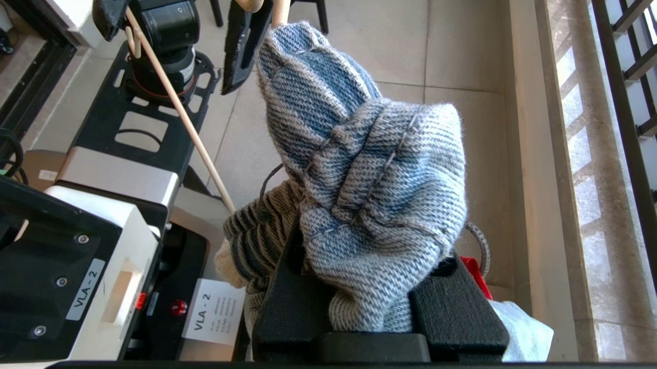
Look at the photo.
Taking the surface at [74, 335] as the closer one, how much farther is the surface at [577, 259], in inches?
13.9
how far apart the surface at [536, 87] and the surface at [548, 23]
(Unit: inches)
6.8
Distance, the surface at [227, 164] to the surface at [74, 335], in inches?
32.2
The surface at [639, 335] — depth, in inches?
20.2
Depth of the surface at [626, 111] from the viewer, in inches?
24.6
